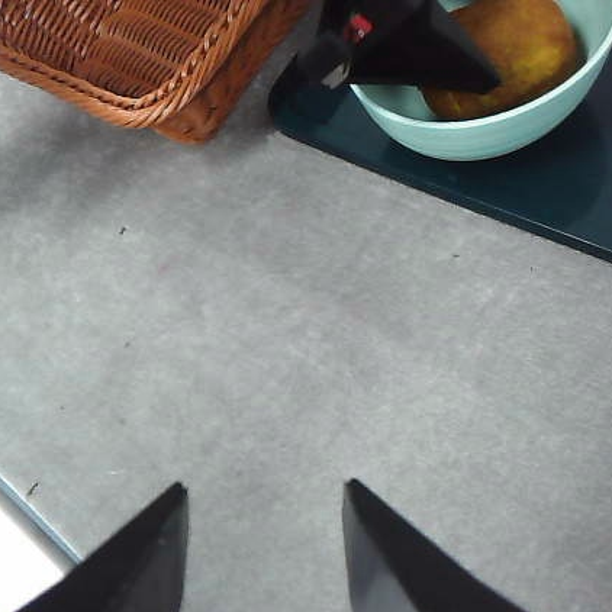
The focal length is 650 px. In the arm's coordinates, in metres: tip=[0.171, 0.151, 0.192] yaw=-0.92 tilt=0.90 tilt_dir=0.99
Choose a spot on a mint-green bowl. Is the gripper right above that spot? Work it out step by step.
Mint-green bowl: pixel (519, 131)
Going straight down, the gripper lands at: (425, 597)
Offset right in the picture ≈ 0.067 m
Offset up in the picture ≈ 0.178 m
Picture right, in the arm's axes = (cos(yaw), sin(yaw)) = (cos(-0.92), sin(-0.92)) = (0.606, -0.796)
Picture up, in the arm's axes = (-sin(yaw), cos(yaw)) = (0.796, 0.606)
Move = offset right × picture right + offset up × picture up = 0.067 × (0.606, -0.796) + 0.178 × (0.796, 0.606) = (0.182, 0.055) m
Target = tip + move = (0.171, 0.151) + (0.182, 0.055) = (0.353, 0.206) m
Distance to move = √(0.182² + 0.055²) = 0.190 m
Lined up (within 0.02 m)? 0.190 ≥ 0.02, so no
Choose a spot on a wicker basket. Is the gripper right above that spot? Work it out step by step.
Wicker basket: pixel (187, 87)
Going straight down, the gripper lands at: (425, 597)
Offset right in the picture ≈ -0.080 m
Offset up in the picture ≈ 0.237 m
Picture right, in the arm's axes = (cos(yaw), sin(yaw)) = (cos(-0.92), sin(-0.92)) = (0.606, -0.796)
Picture up, in the arm's axes = (-sin(yaw), cos(yaw)) = (0.796, 0.606)
Move = offset right × picture right + offset up × picture up = -0.080 × (0.606, -0.796) + 0.237 × (0.796, 0.606) = (0.140, 0.207) m
Target = tip + move = (0.171, 0.151) + (0.140, 0.207) = (0.311, 0.358) m
Distance to move = √(0.140² + 0.207²) = 0.250 m
Lined up (within 0.02 m)? 0.250 ≥ 0.02, so no
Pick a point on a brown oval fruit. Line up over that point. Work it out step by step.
Brown oval fruit: pixel (527, 36)
Going straight down, the gripper lands at: (425, 597)
Offset right in the picture ≈ 0.078 m
Offset up in the picture ≈ 0.221 m
Picture right, in the arm's axes = (cos(yaw), sin(yaw)) = (cos(-0.92), sin(-0.92)) = (0.606, -0.796)
Picture up, in the arm's axes = (-sin(yaw), cos(yaw)) = (0.796, 0.606)
Move = offset right × picture right + offset up × picture up = 0.078 × (0.606, -0.796) + 0.221 × (0.796, 0.606) = (0.223, 0.072) m
Target = tip + move = (0.171, 0.151) + (0.223, 0.072) = (0.394, 0.223) m
Distance to move = √(0.223² + 0.072²) = 0.234 m
Lined up to begin with (within 0.02 m)? 0.234 ≥ 0.02, so no
